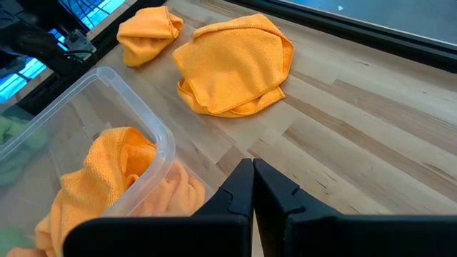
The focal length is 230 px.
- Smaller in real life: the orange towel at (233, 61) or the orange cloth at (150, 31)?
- the orange cloth
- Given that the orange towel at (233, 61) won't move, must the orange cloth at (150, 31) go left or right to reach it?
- right
